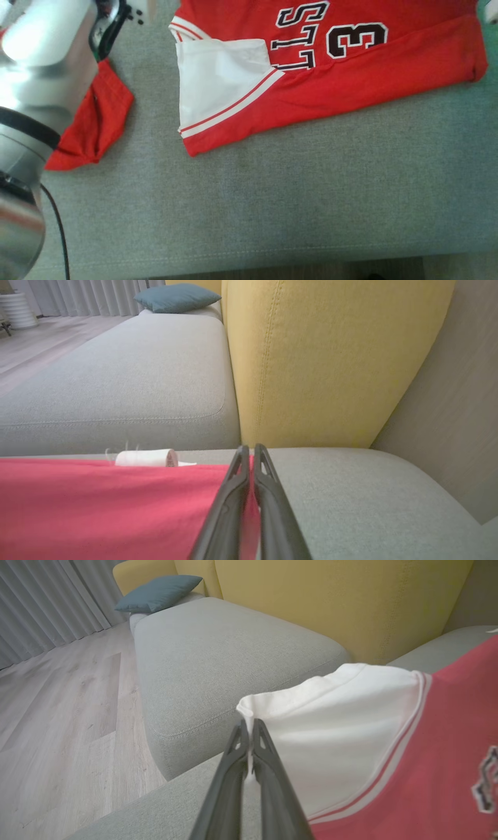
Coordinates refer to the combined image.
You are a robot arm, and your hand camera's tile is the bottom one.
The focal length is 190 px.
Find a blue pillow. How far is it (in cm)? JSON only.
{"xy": [159, 593], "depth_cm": 117.8}
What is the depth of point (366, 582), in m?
0.420
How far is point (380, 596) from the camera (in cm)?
41.3
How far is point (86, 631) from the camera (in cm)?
262.4
